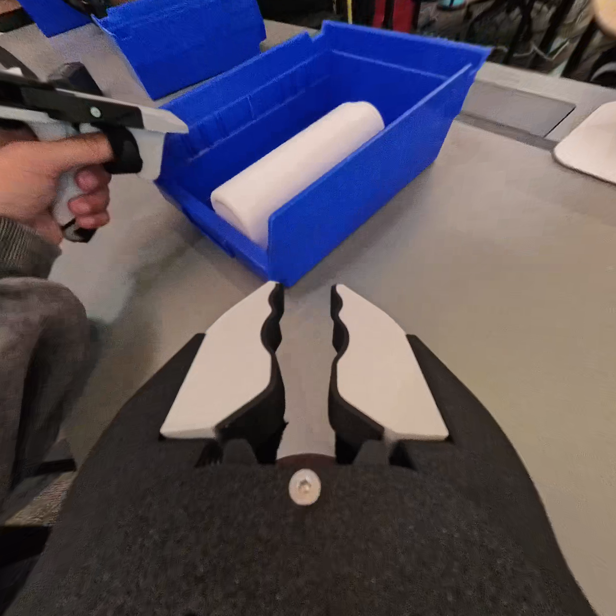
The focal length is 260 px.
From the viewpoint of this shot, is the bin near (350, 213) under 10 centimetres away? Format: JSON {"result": false}
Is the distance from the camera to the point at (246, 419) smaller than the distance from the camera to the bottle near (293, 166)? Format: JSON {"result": true}
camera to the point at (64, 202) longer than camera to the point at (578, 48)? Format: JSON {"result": false}
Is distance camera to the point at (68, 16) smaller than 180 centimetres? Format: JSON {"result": true}
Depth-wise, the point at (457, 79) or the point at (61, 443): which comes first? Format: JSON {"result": "point at (457, 79)"}
